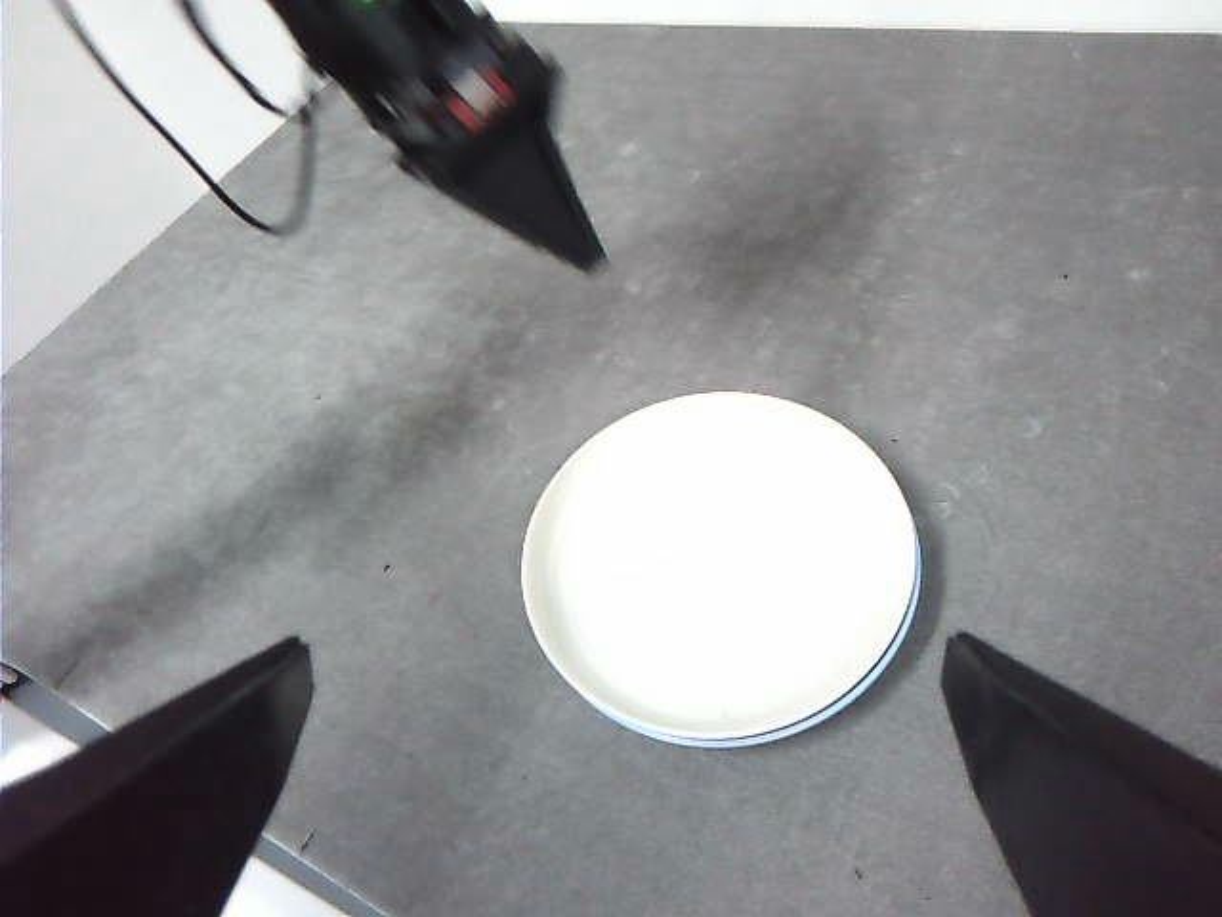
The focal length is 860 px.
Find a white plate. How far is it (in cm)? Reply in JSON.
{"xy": [722, 566], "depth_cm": 46.8}
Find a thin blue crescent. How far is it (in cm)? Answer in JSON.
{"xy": [831, 713], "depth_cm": 38.8}
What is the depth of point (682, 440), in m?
0.508
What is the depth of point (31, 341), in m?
0.774
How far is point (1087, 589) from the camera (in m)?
0.420
